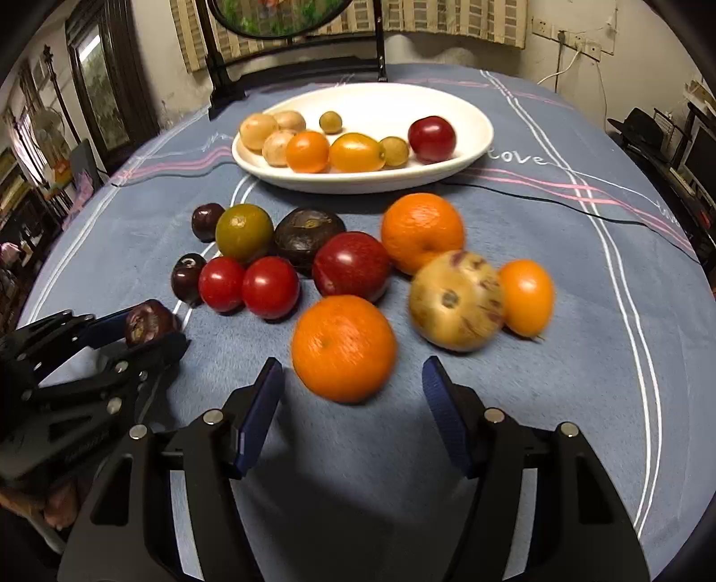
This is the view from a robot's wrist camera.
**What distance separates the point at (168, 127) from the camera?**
102.1 centimetres

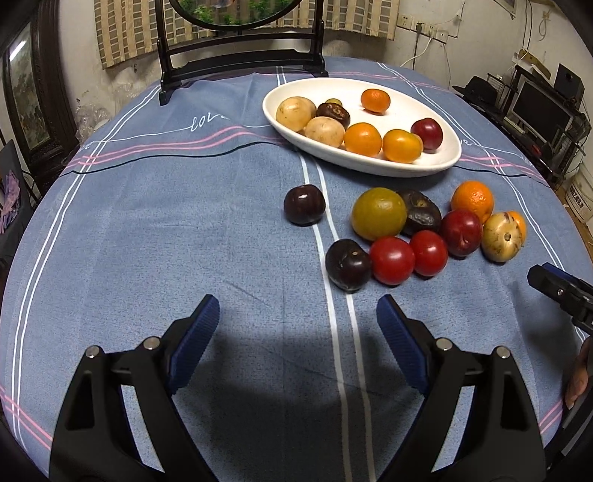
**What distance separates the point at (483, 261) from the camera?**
15.7 centimetres

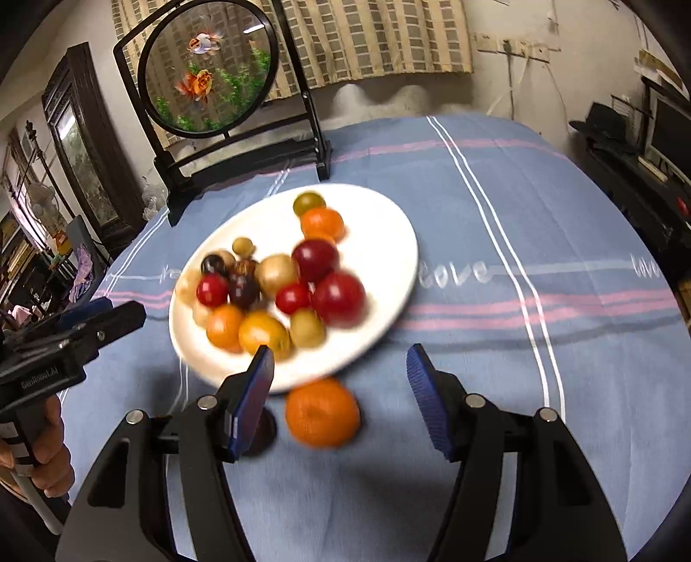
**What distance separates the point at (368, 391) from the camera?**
17.3 centimetres

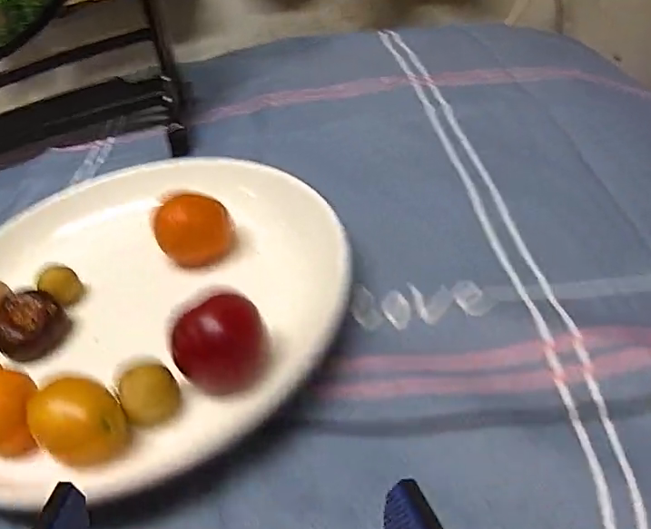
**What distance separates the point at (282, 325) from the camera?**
26.0 centimetres

